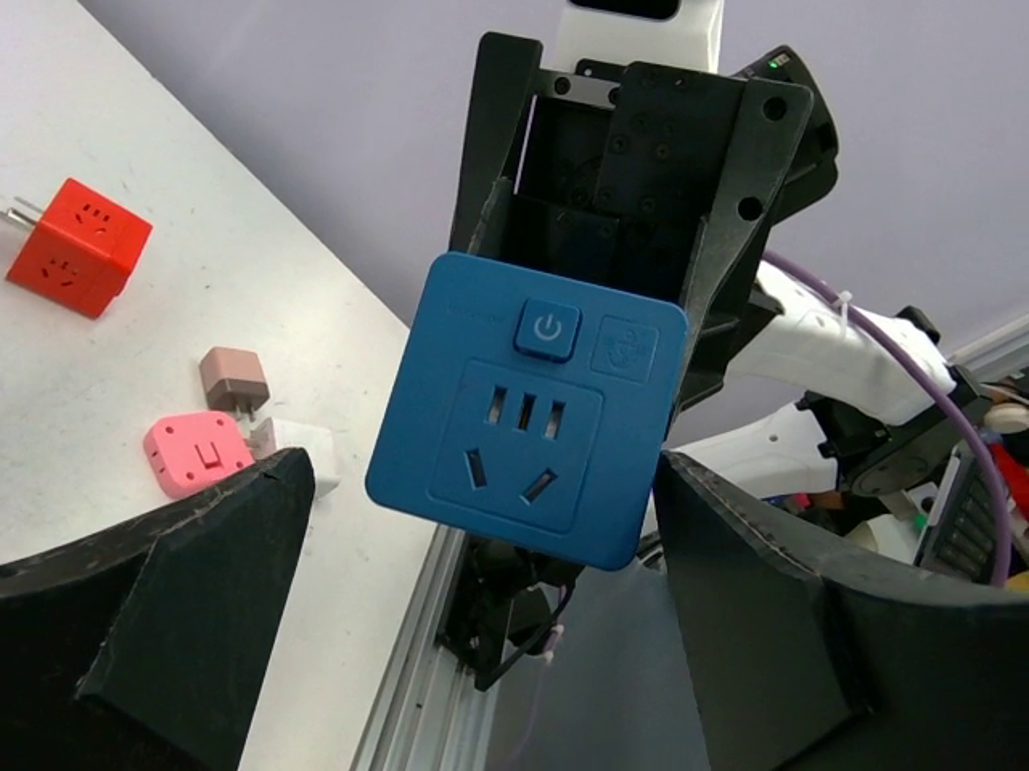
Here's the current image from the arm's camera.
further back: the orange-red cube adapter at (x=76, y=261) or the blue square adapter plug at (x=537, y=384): orange-red cube adapter
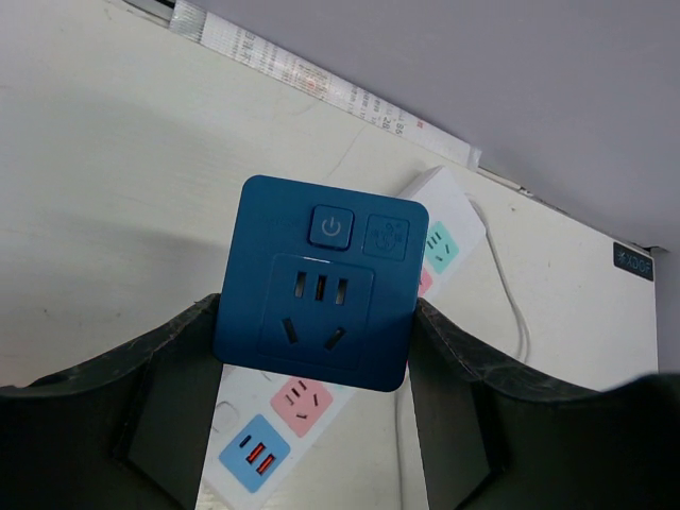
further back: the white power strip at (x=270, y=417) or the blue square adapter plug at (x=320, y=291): white power strip
